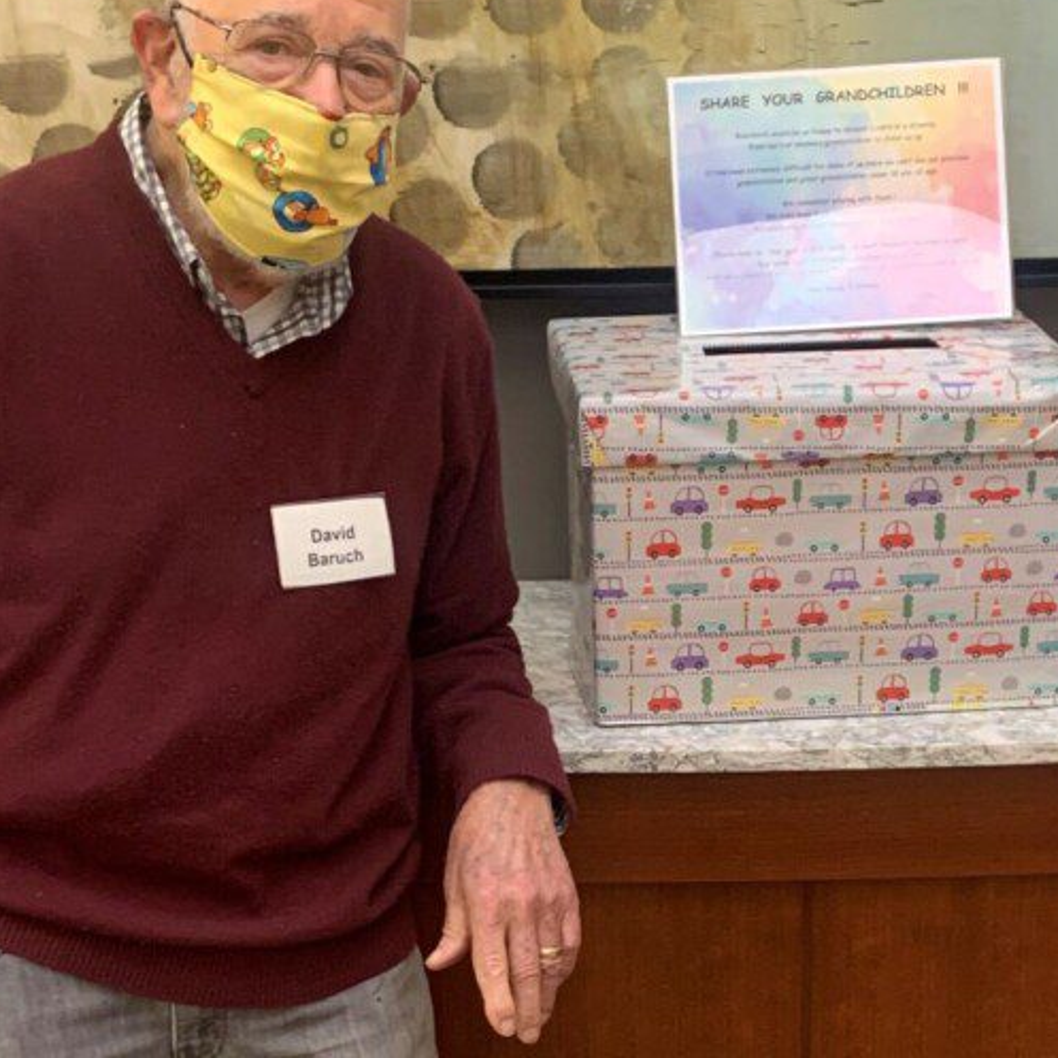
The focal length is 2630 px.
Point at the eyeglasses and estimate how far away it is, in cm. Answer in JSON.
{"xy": [299, 56], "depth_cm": 162.5}
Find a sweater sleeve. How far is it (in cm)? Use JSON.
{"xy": [473, 614], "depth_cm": 183.5}
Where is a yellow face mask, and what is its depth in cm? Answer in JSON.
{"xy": [284, 167], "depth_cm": 161.4}
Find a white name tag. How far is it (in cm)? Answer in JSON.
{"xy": [333, 541], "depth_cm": 167.3}
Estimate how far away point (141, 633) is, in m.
1.624
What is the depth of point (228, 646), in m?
1.641
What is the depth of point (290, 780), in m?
1.667
